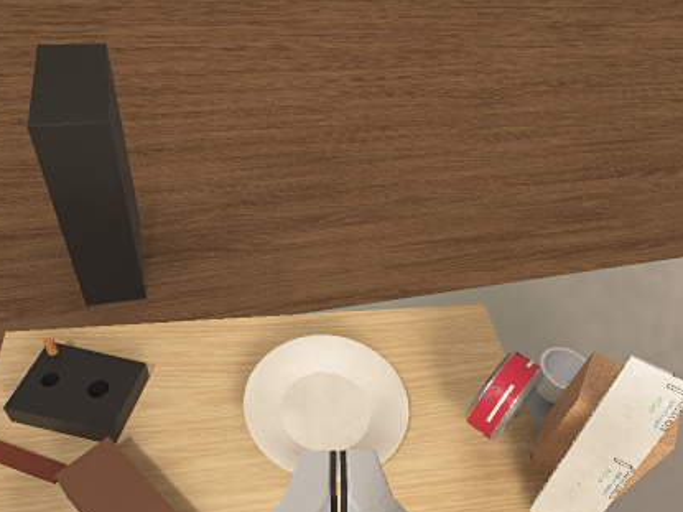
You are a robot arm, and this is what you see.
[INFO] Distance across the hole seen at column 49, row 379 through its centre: 16 mm
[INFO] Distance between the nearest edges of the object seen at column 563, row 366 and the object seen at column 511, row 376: 15 mm
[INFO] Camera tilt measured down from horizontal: 44 deg
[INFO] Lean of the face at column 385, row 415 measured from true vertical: 61 deg
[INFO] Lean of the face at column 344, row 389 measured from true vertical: 90 deg
